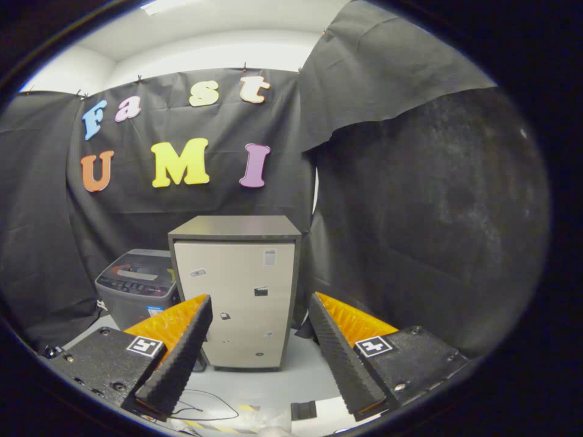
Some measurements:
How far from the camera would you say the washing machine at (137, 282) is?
Roughly 54.3 cm

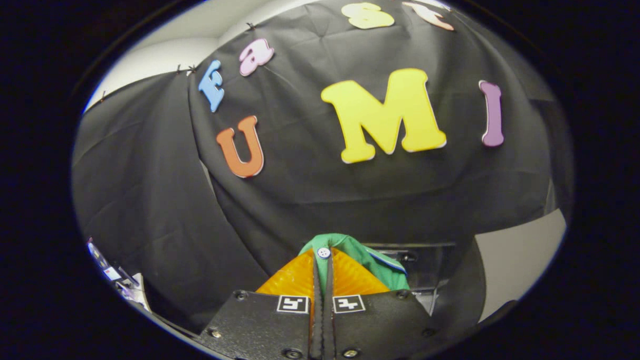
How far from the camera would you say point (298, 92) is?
Roughly 54.4 cm

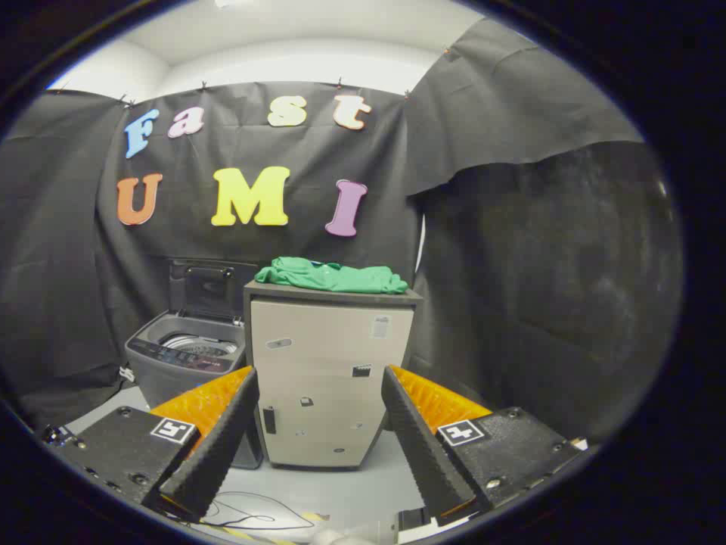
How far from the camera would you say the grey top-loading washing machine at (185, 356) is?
Roughly 49.0 cm

